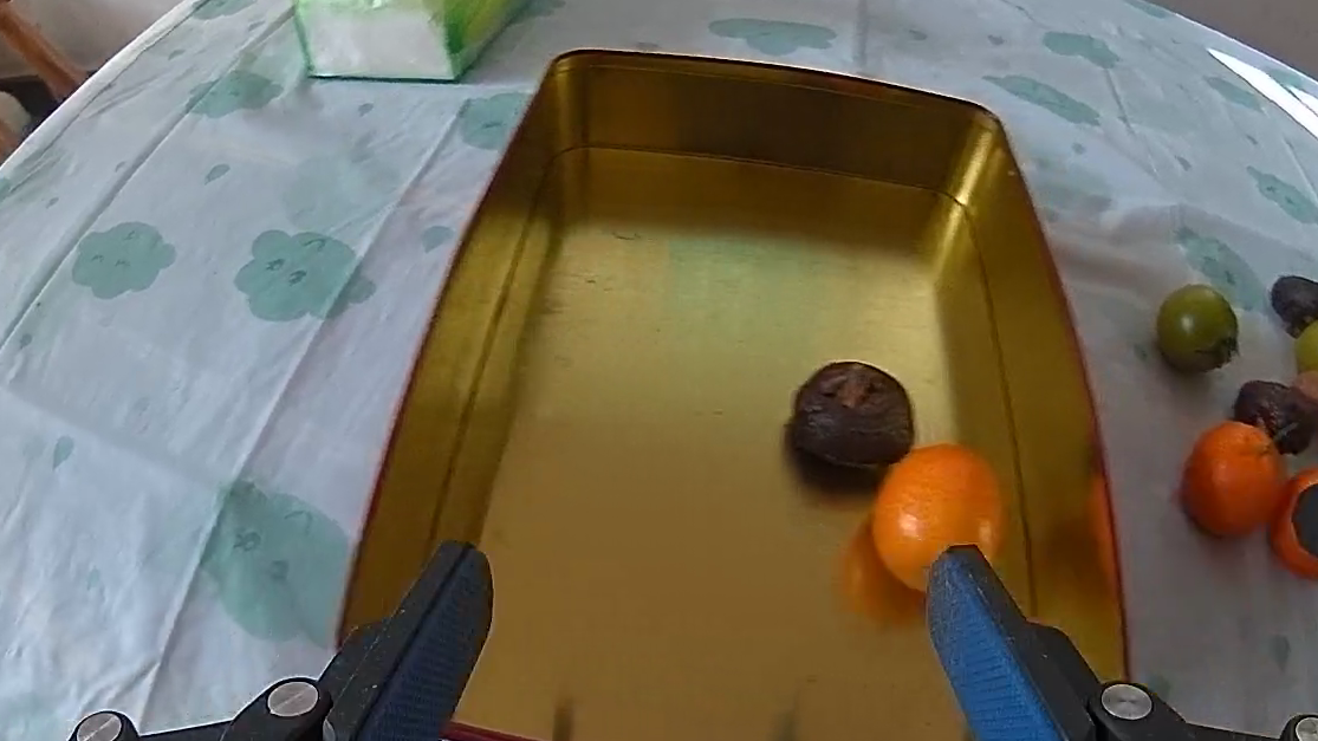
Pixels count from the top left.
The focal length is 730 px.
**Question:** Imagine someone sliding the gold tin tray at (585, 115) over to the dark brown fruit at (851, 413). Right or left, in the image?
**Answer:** Right.

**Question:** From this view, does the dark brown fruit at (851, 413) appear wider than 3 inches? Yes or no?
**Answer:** No.

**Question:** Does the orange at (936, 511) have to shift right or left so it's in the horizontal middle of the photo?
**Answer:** Left.

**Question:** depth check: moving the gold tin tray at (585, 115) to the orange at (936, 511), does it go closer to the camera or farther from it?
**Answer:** Closer.

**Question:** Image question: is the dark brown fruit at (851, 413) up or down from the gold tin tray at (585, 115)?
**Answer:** Down.

